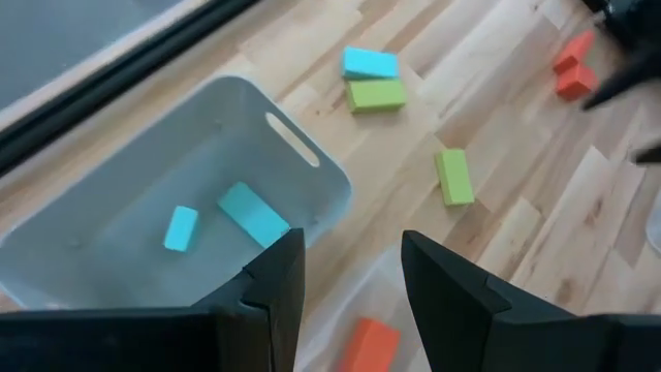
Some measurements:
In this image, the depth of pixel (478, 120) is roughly 407 millimeters.
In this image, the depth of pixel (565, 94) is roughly 451 millimeters.
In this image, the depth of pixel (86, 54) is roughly 301 millimeters.
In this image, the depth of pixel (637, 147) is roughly 475 millimeters.
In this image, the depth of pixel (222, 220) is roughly 298 millimeters.
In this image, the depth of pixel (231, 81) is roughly 249 millimeters.
